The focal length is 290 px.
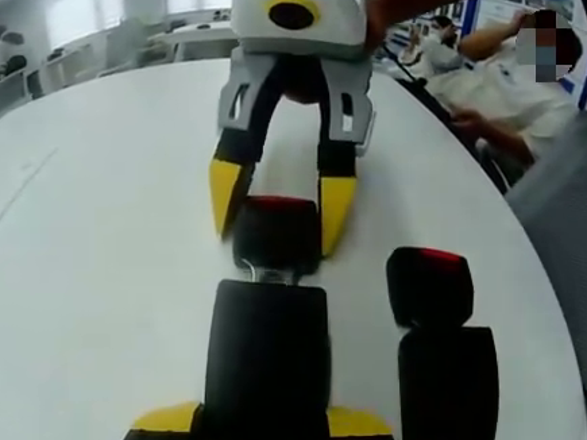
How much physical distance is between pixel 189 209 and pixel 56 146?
262 millimetres

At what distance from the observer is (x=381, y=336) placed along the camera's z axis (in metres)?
0.145

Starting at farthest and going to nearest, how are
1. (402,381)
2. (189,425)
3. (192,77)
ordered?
(192,77) → (402,381) → (189,425)

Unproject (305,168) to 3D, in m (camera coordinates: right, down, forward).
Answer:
(0.011, -0.047, 0.254)

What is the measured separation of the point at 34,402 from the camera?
8.1 centimetres

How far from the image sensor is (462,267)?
0.151 metres

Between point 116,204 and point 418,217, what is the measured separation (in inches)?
9.64

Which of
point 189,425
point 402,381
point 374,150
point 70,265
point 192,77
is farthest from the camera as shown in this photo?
point 192,77

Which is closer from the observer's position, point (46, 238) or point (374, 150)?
point (46, 238)

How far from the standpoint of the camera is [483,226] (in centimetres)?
23.9

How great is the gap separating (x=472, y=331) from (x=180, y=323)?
0.538 ft

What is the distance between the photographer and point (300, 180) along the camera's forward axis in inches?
9.41

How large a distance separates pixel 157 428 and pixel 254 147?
16.4cm

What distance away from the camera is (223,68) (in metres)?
0.538

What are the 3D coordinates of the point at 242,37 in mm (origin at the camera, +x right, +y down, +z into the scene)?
(-28, -122, 160)

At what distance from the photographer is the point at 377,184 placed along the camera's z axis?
252mm

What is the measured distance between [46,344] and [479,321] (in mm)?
277

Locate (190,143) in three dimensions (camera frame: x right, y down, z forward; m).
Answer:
(-0.100, -0.080, 0.271)

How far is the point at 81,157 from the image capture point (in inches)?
9.88

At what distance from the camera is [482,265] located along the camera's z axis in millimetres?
199

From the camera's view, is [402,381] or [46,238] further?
[46,238]

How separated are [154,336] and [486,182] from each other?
0.387 meters

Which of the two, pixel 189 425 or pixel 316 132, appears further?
pixel 316 132
